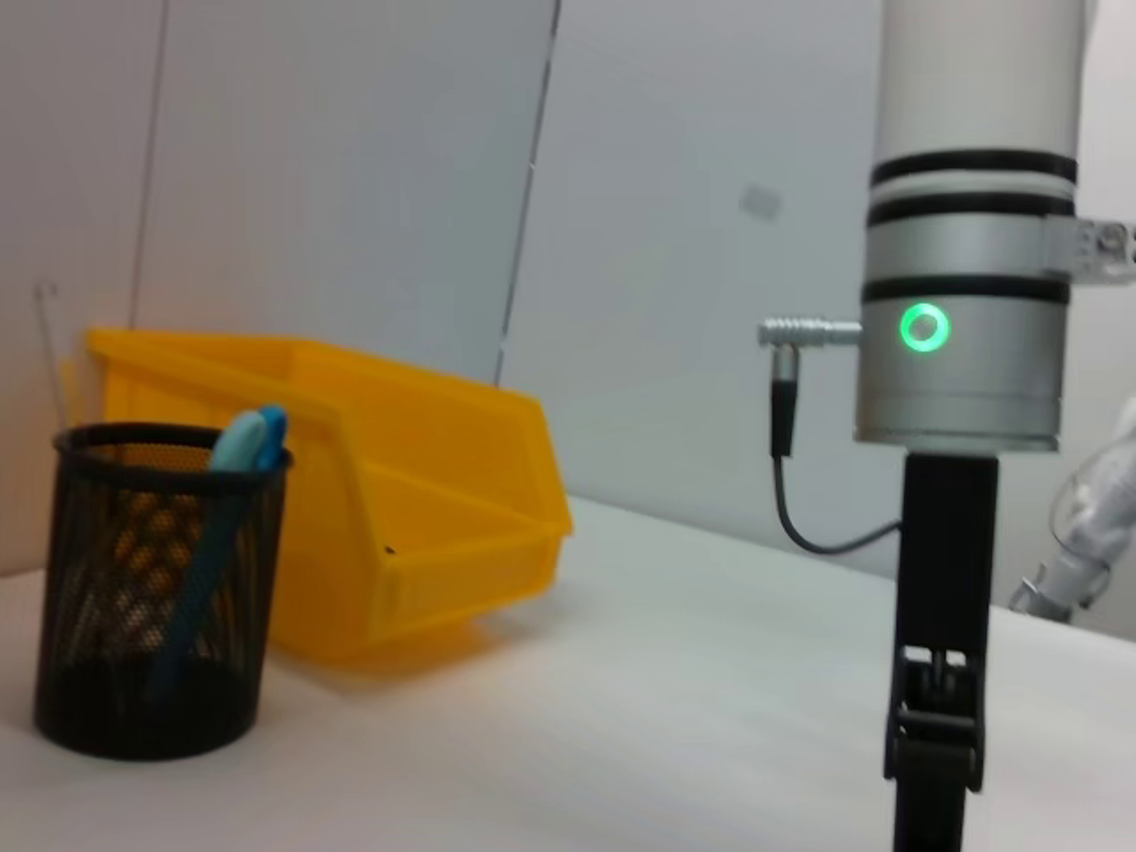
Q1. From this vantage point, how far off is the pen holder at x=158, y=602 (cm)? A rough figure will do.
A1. I'd say 37 centimeters.

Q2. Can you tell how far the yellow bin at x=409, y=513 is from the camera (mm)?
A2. 596 millimeters, roughly.

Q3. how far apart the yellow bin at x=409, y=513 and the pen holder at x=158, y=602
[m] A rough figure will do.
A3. My estimate is 0.23 meters.

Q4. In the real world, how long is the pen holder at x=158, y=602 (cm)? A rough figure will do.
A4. 13 centimeters end to end.

